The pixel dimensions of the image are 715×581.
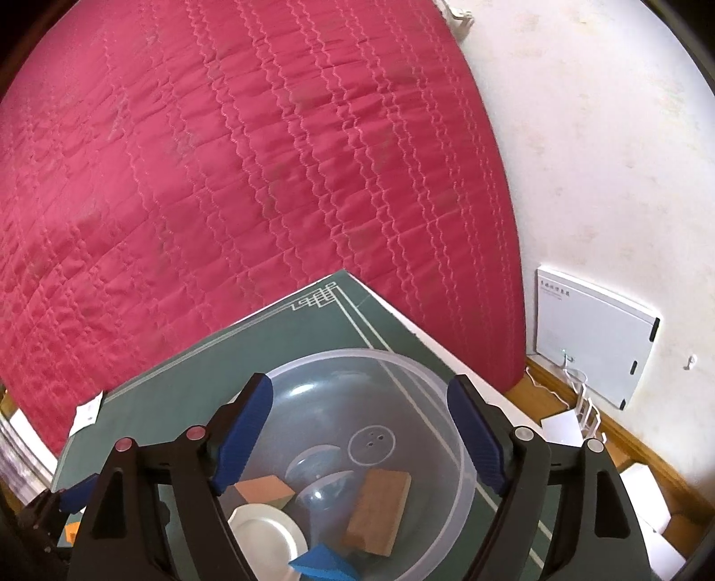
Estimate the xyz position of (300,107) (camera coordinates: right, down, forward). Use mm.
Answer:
(-107, -359, 405)

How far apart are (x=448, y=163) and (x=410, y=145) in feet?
0.326

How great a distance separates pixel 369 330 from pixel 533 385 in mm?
899

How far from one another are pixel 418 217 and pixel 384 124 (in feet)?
0.684

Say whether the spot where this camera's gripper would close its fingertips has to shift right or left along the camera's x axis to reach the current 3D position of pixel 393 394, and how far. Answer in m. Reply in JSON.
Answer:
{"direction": "right", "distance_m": 0.029}

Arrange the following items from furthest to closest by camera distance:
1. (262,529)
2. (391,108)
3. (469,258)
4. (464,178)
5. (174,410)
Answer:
1. (469,258)
2. (464,178)
3. (391,108)
4. (174,410)
5. (262,529)

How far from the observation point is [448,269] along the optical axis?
2.000ft

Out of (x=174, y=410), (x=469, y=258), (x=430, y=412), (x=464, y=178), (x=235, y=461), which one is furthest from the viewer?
(x=469, y=258)

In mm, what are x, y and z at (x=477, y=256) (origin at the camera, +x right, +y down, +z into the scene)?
(295, -114, 630)

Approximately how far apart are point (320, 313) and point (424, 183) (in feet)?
1.161

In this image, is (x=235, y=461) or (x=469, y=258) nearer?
(x=235, y=461)

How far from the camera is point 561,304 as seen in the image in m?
0.623

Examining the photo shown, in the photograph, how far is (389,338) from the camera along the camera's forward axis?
30.3 centimetres

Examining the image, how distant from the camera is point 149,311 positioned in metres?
0.427

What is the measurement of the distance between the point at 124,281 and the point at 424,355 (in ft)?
1.784

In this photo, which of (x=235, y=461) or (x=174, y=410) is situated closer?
(x=235, y=461)

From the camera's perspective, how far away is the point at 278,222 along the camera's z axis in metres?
0.469

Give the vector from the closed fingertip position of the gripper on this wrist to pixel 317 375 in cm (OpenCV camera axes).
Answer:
(-4.0, 3.2, 12.2)

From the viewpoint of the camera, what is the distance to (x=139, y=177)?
0.342 metres

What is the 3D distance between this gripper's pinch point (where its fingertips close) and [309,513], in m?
0.122

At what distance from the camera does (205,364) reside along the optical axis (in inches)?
15.41

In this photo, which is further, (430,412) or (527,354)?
(527,354)

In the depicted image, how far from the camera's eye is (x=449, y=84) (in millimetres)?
466

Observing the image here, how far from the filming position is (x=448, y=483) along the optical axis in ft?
0.469

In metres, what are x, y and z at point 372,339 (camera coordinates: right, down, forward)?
(0.015, 0.042, 0.312)

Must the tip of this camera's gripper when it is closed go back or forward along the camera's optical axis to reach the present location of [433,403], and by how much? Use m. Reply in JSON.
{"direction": "forward", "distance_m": 0.054}
